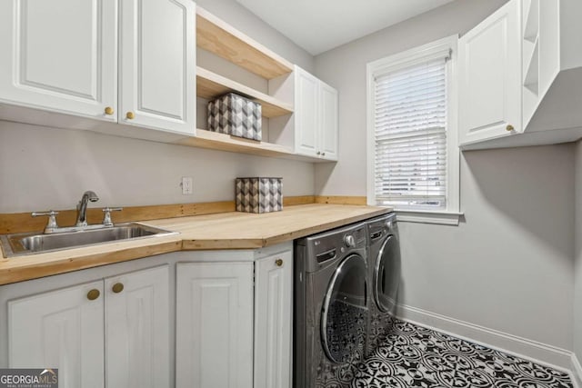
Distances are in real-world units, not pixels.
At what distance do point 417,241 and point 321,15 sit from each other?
2184 millimetres

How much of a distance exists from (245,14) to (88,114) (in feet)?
5.55

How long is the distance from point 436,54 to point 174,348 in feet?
9.03

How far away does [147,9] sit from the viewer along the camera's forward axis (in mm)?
1269

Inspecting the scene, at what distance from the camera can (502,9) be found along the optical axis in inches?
60.9

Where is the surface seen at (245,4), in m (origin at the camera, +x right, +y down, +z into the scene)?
(-0.38, -1.58, 2.15)

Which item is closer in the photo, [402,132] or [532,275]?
[532,275]

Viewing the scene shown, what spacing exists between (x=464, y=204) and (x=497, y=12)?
4.31ft

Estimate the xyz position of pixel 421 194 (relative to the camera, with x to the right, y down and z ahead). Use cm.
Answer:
(116, 1, 229)

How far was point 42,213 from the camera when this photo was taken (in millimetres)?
1138

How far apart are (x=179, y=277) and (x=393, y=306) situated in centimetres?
178

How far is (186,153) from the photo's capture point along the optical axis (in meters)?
1.81

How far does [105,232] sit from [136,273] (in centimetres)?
57

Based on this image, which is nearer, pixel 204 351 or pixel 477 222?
pixel 204 351

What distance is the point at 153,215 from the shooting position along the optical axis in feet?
5.26

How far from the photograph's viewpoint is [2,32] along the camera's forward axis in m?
0.89

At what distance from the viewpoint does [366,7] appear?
7.15ft

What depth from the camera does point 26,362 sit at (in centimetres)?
74

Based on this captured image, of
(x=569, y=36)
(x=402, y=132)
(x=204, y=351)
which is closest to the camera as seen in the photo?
(x=569, y=36)

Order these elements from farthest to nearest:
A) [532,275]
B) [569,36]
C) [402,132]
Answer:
1. [402,132]
2. [532,275]
3. [569,36]

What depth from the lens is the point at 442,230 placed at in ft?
7.16

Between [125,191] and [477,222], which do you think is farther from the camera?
[477,222]

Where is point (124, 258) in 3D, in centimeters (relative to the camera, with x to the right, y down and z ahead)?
(-58, 22, 89)
